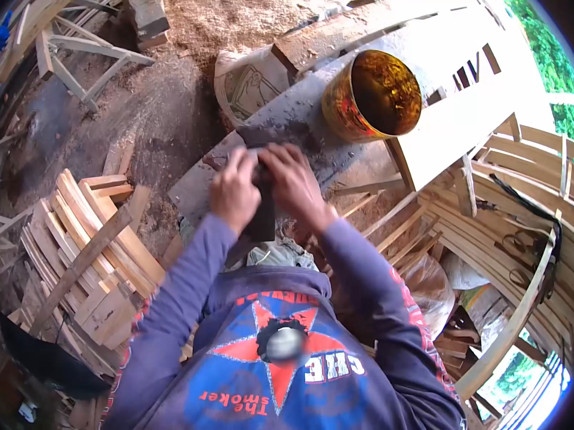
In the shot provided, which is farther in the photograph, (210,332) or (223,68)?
(223,68)

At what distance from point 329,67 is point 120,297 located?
3.115ft

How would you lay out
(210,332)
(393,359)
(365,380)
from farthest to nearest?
(210,332) > (393,359) > (365,380)

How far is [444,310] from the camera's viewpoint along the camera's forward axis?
1.375m

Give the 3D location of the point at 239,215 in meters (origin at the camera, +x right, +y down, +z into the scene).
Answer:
(-0.076, 0.001, 0.346)

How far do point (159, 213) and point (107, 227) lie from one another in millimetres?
598

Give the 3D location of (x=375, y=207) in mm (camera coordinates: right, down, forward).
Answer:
(632, -53, 1490)

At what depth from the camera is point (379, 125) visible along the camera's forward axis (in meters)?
0.434

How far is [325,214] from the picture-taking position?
1.208ft

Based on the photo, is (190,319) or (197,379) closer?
(197,379)

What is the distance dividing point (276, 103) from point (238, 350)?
0.458 m

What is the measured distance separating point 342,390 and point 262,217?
33.9cm

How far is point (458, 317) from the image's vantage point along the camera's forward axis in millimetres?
1731

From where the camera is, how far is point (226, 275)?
0.491 m

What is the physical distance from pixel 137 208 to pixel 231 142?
106.7 cm

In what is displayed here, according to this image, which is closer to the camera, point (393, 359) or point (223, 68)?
point (393, 359)

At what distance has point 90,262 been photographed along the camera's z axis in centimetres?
61.3

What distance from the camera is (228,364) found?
22.6 cm

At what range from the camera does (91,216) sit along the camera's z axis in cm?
65.3

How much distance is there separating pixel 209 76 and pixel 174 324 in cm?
129.8

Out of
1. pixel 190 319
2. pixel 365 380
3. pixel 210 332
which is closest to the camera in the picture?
pixel 365 380

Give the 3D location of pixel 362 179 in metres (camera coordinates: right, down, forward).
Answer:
(0.514, -0.238, 1.415)

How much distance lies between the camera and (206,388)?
0.599 feet
